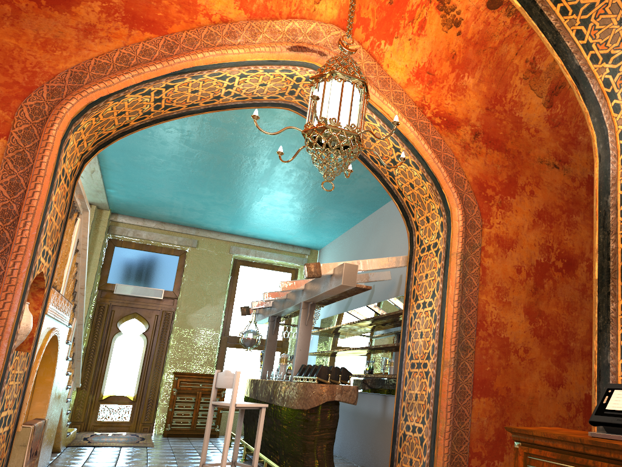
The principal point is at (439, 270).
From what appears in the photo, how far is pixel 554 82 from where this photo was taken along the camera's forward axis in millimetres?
6242

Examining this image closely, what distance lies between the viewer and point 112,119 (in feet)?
15.6

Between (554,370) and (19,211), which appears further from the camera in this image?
(554,370)

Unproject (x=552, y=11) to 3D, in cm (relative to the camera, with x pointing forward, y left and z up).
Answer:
(361, -78, 181)

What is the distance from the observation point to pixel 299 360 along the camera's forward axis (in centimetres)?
711

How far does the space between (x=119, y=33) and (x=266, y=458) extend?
16.4 ft

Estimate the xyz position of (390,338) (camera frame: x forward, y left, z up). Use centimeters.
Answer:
(798, 68, -104)

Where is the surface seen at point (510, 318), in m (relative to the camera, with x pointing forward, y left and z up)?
(5.82, -0.85, -0.54)

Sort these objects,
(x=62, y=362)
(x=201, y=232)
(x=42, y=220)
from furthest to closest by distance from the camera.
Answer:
(x=201, y=232), (x=62, y=362), (x=42, y=220)

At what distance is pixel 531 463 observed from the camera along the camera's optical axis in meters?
3.30

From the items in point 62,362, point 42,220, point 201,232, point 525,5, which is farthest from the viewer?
point 201,232

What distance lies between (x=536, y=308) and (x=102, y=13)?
16.5 feet

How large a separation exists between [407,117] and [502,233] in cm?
167

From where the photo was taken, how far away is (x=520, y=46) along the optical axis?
19.2ft

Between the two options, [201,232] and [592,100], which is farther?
[201,232]

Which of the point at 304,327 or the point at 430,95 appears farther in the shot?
the point at 304,327

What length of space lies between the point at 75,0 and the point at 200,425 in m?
8.54

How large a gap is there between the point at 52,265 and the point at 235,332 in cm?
743

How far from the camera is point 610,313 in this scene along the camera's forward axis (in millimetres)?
3497

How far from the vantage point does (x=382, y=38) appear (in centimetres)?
534

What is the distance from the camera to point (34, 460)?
5158 millimetres

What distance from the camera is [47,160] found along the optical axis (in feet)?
12.8

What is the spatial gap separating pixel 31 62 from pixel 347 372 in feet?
14.3
